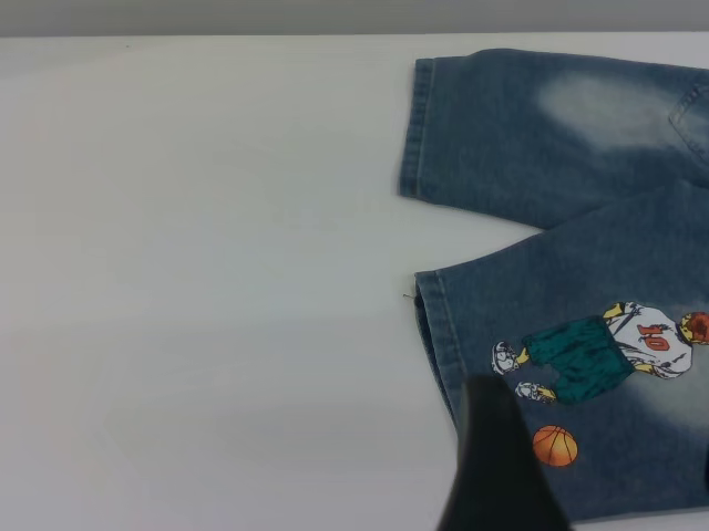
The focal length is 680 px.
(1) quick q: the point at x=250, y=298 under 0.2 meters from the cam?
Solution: No
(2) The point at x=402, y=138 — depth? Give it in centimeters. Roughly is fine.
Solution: 62 centimeters, roughly.
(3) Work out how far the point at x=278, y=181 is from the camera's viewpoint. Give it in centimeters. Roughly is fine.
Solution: 59 centimeters from the camera.
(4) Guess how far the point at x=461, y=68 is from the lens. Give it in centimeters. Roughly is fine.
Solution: I'd estimate 67 centimeters.
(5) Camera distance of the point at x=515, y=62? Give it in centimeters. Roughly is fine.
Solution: The point at x=515, y=62 sits about 67 centimeters away.
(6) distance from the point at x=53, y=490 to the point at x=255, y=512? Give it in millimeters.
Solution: Looks like 130 millimeters.
